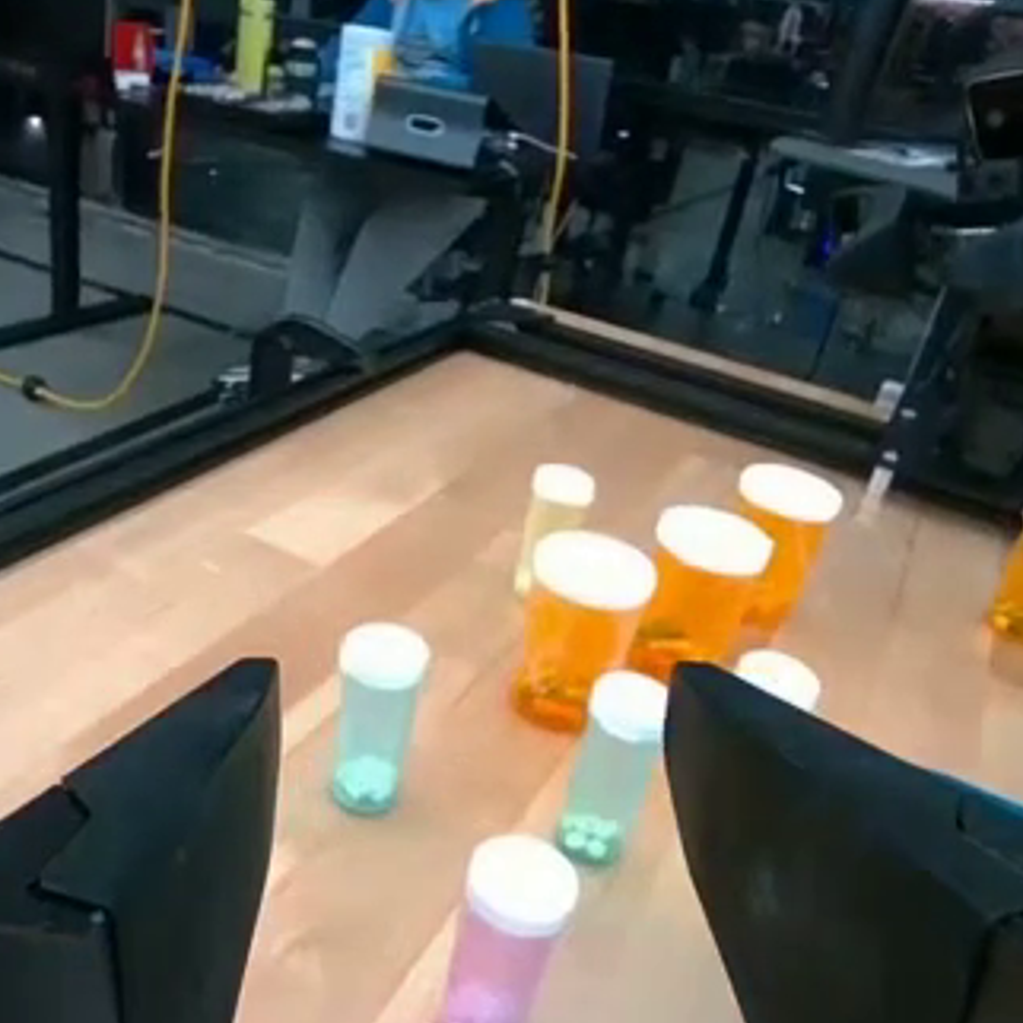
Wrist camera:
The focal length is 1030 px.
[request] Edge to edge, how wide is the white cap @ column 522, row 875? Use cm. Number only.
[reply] 2.6
